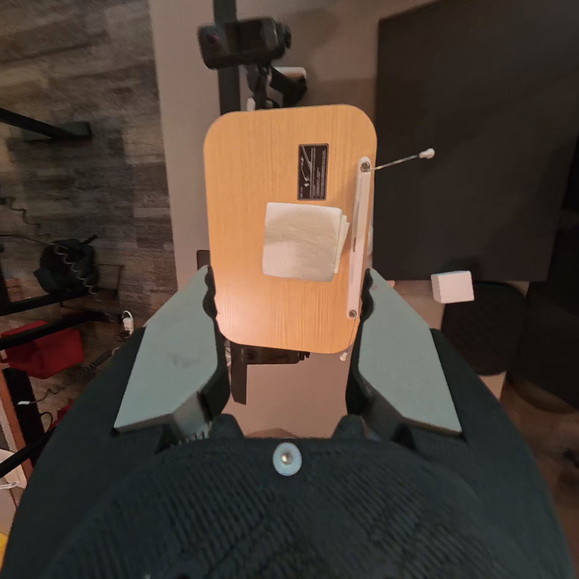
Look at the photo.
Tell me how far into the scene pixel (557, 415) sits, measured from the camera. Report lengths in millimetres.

Around 1183 mm.

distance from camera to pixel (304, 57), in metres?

Pixel (304, 57) sits about 0.452 m away.

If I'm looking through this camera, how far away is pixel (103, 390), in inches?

The camera is 2.6 in from pixel (103, 390).

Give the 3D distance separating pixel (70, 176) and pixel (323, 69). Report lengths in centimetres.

About 193.0 cm.

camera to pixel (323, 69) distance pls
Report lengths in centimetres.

Approximately 44.9 cm.

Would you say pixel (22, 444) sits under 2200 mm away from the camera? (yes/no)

Yes

